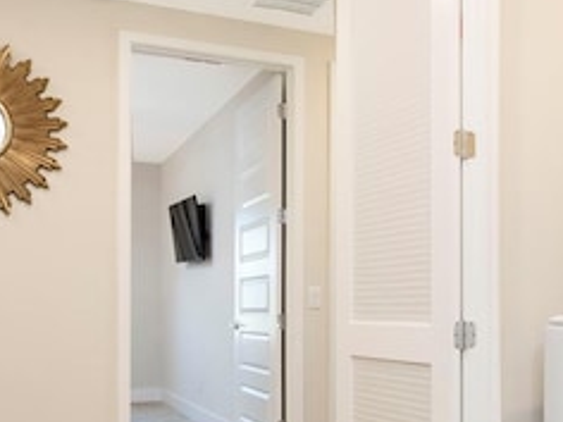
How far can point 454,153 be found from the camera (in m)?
2.34

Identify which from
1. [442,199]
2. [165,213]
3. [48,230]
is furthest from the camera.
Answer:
[165,213]

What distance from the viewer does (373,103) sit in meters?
2.78

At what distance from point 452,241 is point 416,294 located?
0.25 m

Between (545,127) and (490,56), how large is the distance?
35 cm

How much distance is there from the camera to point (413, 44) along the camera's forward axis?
2576 mm

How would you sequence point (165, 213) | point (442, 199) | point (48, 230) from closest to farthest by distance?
point (442, 199)
point (48, 230)
point (165, 213)

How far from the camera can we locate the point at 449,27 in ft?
7.91

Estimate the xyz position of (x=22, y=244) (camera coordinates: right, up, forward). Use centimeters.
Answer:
(-124, -18, 369)

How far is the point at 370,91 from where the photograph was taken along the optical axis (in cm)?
280

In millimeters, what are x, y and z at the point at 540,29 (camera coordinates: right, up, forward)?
(889, 607, 2577)

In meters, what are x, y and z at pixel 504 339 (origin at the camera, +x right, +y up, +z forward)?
(0.74, -0.43, 2.37)

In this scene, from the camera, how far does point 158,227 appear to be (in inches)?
318

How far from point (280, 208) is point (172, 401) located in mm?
3659

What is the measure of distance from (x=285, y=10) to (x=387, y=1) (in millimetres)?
1481

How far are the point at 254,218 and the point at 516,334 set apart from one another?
2.75 metres

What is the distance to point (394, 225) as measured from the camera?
2.60 metres

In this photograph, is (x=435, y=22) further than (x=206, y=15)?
No

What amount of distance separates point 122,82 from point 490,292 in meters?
2.37

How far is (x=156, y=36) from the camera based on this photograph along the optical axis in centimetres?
407

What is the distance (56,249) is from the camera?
3.74 meters

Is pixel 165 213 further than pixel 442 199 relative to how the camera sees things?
Yes
